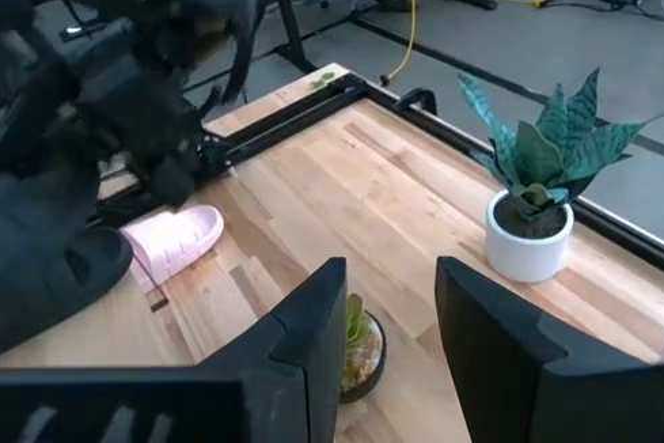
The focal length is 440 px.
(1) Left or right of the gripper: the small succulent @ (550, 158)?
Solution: Right
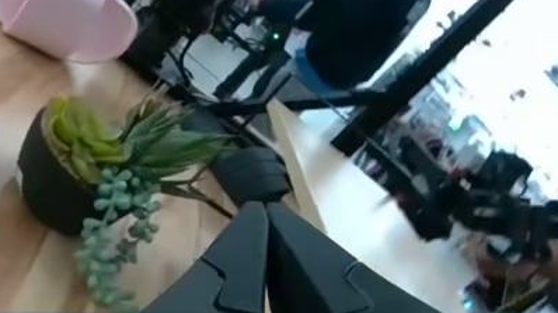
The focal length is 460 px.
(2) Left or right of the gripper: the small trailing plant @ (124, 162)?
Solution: Left
